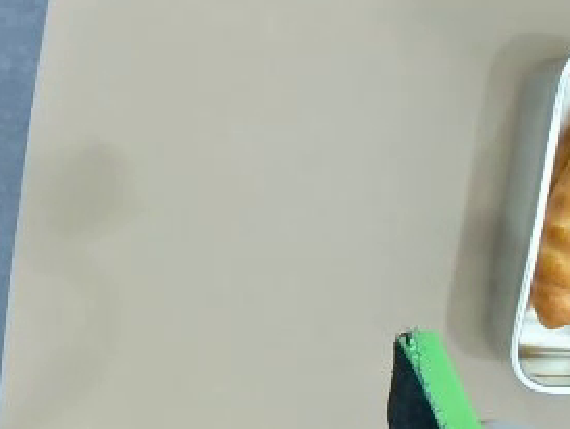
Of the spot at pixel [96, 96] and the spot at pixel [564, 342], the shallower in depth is the spot at pixel [96, 96].
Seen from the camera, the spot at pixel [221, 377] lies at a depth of forty centimetres.
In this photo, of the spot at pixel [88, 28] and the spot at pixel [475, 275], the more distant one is the spot at pixel [475, 275].
